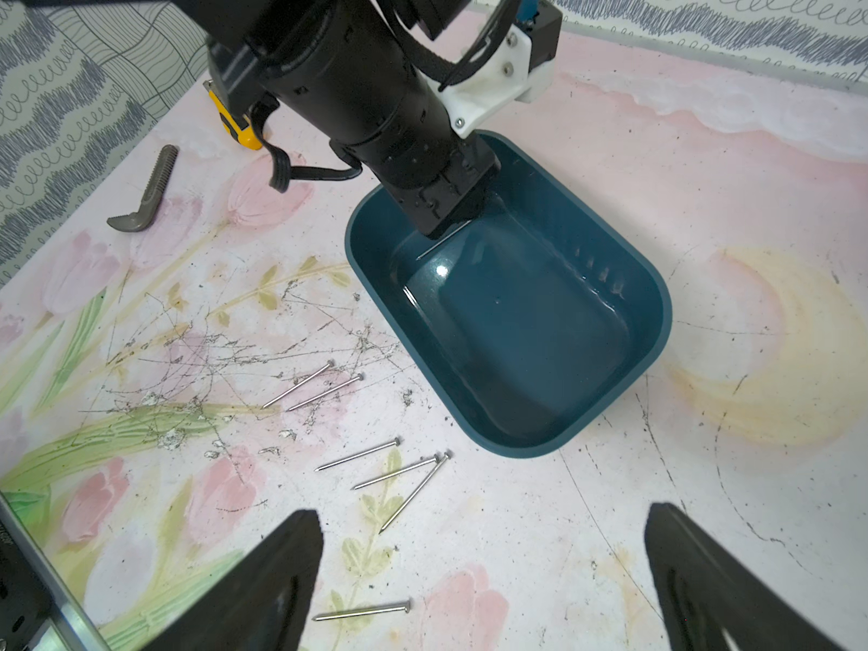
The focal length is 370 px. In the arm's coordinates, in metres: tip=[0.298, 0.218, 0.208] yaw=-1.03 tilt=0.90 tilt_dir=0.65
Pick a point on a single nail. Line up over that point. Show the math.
Single nail: at (363, 612)
Where the gripper would land: (517, 508)
Offset right in the image ≈ -0.114 m
Offset up in the image ≈ -0.064 m
Image right, in the arm's axes = (cos(yaw), sin(yaw)) = (cos(-1.03), sin(-1.03)) = (0.515, -0.857)
Image up, in the arm's axes = (-sin(yaw), cos(yaw)) = (0.857, 0.515)
Move = offset right * image right + offset up * image up = -0.114 * (0.515, -0.857) + (-0.064) * (0.857, 0.515) = (-0.114, 0.065) m
New position = tip + move = (0.298, 0.218) + (-0.114, 0.065) = (0.184, 0.283) m
Length of the move = sqrt((-0.114)^2 + 0.065^2) = 0.131 m
Lined up before the move (within 0.02 m)? 0.131 >= 0.02, so no
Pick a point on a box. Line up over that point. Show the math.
Box: at (656, 316)
Where the gripper would land: (517, 508)
Offset right in the image ≈ 0.102 m
Offset up in the image ≈ 0.113 m
Image right, in the arm's axes = (cos(yaw), sin(yaw)) = (cos(-1.03), sin(-1.03)) = (0.515, -0.857)
Image up, in the arm's axes = (-sin(yaw), cos(yaw)) = (0.857, 0.515)
Move = offset right * image right + offset up * image up = 0.102 * (0.515, -0.857) + 0.113 * (0.857, 0.515) = (0.149, -0.029) m
New position = tip + move = (0.298, 0.218) + (0.149, -0.029) = (0.447, 0.189) m
Length of the move = sqrt(0.149^2 + (-0.029)^2) = 0.152 m
Lined up before the move (within 0.02 m)? 0.152 >= 0.02, so no
